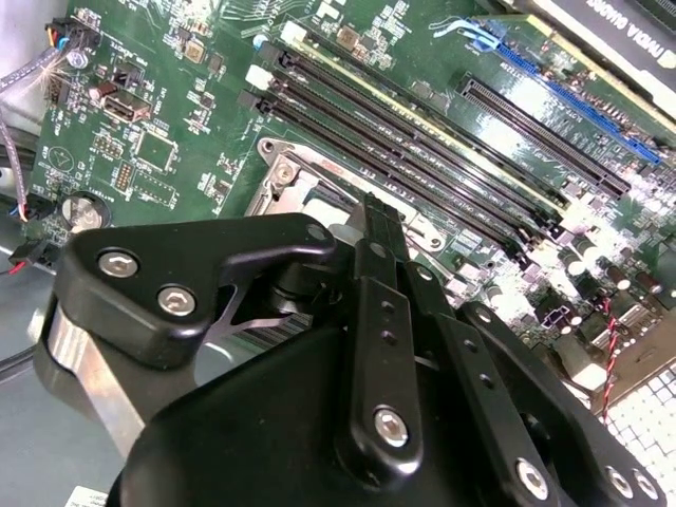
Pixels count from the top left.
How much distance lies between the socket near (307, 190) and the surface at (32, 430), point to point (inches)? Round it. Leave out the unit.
6

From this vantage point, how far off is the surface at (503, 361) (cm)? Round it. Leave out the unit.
11

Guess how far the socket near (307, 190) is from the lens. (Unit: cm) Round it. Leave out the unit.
19

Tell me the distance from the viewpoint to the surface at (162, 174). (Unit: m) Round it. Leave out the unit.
0.20

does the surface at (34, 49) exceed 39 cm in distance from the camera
No

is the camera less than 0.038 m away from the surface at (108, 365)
No

